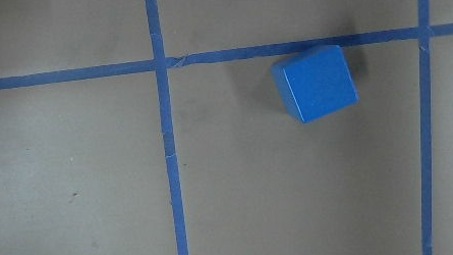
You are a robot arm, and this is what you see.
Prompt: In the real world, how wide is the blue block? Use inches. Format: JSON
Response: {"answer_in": 2.3}

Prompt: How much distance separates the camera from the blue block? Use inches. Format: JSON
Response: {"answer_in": 14.9}

